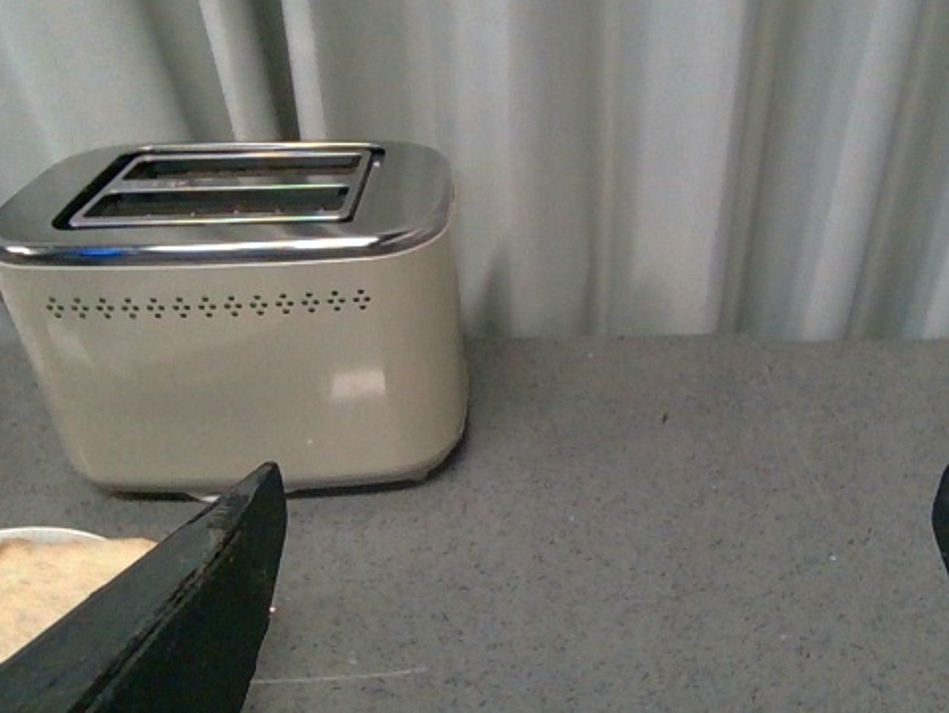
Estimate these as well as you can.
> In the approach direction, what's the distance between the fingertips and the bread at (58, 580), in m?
0.140
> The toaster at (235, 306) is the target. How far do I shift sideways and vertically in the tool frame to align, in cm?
16.2 to the left; 13.6 down
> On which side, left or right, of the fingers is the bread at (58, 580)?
left
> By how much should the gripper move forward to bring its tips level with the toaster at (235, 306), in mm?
280
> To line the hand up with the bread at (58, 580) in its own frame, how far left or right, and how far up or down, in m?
0.196 to the left; 0.181 down
